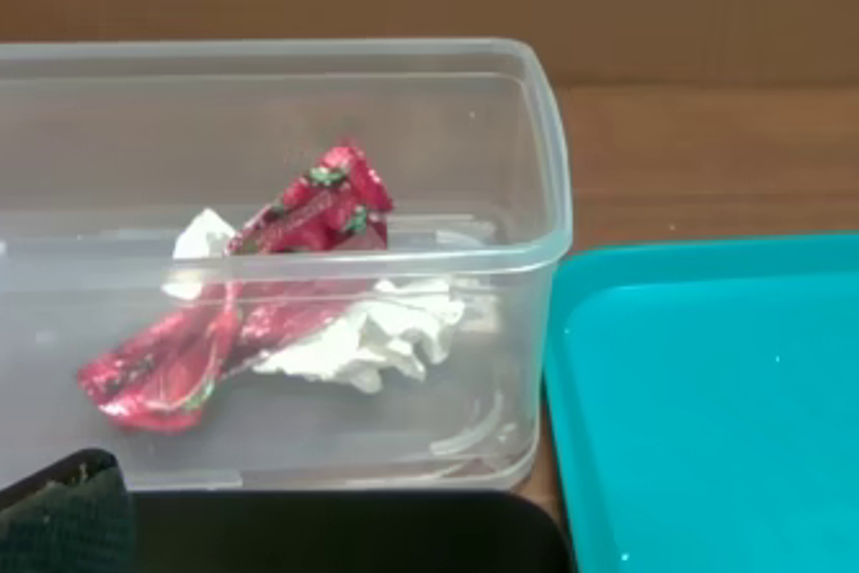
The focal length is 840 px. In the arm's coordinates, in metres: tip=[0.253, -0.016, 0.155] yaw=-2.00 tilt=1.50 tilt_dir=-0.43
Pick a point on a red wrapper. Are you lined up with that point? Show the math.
Red wrapper: pixel (150, 380)
Spot straight below the gripper: below the image
Offset right in the image ~ -0.120 m
Offset up in the image ~ 0.140 m
Image right, in the arm's axes = (cos(yaw), sin(yaw)) = (cos(-2.00), sin(-2.00)) = (-0.416, -0.909)
Image up, in the arm's axes = (-sin(yaw), cos(yaw)) = (0.909, -0.416)
Move = offset right * image right + offset up * image up = -0.120 * (-0.416, -0.909) + 0.140 * (0.909, -0.416) = (0.177, 0.051) m
Target = tip + move = (0.253, -0.016) + (0.177, 0.051) = (0.430, 0.035) m
Length of the move = sqrt(0.177**2 + 0.051**2) = 0.184 m
Lined up (within 0.02 m)? 0.184 >= 0.02, so no
